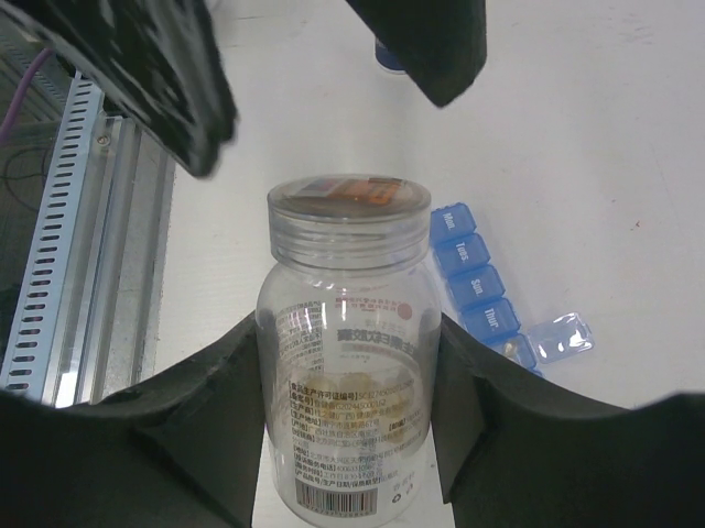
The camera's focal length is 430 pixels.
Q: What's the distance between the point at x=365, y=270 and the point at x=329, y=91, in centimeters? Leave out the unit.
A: 38.1
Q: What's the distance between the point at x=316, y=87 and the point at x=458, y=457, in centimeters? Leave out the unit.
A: 40.6
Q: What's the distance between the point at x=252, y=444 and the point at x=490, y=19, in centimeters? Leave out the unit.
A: 49.6
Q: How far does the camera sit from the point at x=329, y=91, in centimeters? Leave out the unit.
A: 42.8
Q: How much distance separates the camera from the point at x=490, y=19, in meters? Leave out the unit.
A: 0.456
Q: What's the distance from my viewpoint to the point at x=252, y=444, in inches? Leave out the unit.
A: 4.5
